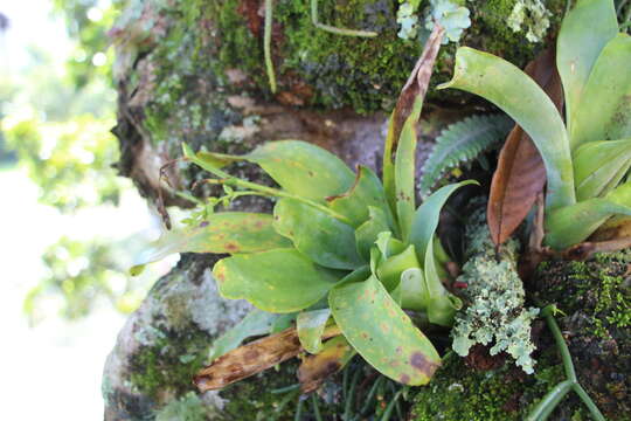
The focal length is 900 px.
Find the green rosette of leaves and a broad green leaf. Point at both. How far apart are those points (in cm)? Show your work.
Green rosette of leaves: at (334, 244), depth: about 71.9 cm
Broad green leaf: at (409, 111), depth: about 69.4 cm
Gap across the image: about 11.8 cm
Depth gap = 71.9 - 69.4 = 2.5 cm
Total distance = sqrt(gap across the image^2 + depth gap^2) = sqrt(11.8^2 + 2.5^2) = 12.1 cm
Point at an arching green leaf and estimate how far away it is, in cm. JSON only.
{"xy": [290, 167], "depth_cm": 74.7}
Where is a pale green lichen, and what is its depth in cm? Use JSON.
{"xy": [493, 299], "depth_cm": 68.3}
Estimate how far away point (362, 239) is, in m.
0.701
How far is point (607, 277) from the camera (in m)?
0.674
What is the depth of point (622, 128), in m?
0.709
